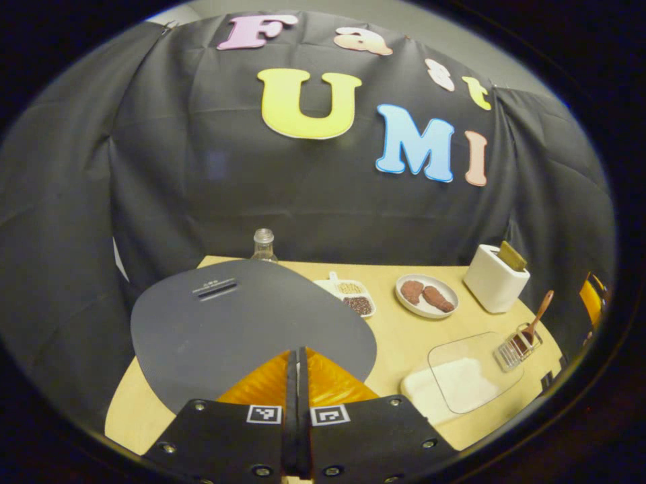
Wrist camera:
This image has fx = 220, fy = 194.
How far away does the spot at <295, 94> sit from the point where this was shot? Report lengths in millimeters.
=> 558 millimeters.
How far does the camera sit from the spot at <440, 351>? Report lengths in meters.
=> 0.321 meters from the camera.
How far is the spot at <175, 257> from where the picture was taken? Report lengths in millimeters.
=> It's roughly 635 millimeters from the lens.
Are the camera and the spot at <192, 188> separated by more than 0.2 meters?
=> Yes.
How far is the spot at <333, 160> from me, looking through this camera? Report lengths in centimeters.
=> It's roughly 67.7 centimeters from the lens.
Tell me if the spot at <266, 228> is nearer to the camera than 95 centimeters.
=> Yes.
